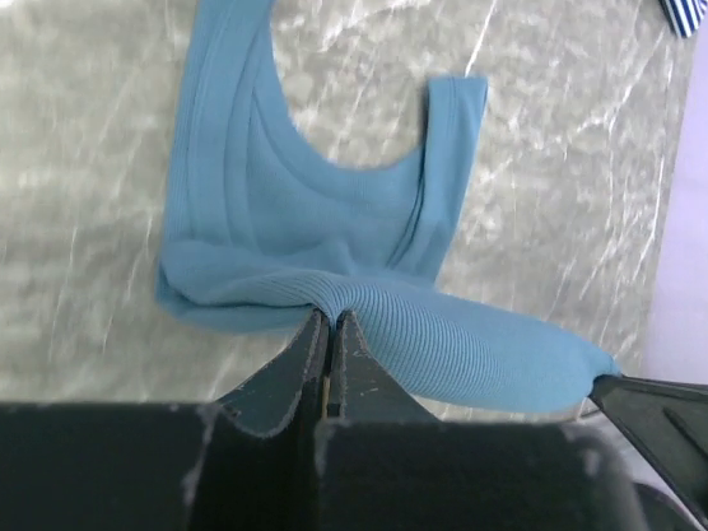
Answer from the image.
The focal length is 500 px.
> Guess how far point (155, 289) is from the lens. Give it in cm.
roughly 25.7cm
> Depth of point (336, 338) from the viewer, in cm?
roughly 12.1cm
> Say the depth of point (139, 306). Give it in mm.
roughly 253mm
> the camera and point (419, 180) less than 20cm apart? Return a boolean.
false
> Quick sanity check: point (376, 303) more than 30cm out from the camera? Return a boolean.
false
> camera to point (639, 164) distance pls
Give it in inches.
roughly 22.1in
